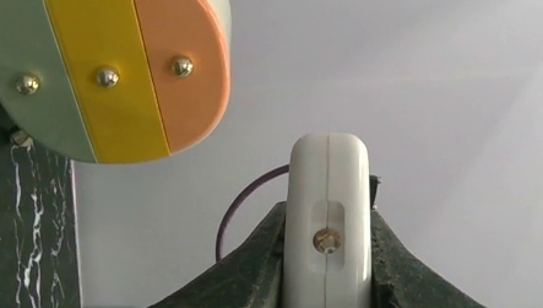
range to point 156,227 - 84.3 cm
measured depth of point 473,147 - 80.9 cm
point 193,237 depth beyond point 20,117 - 25.2 cm
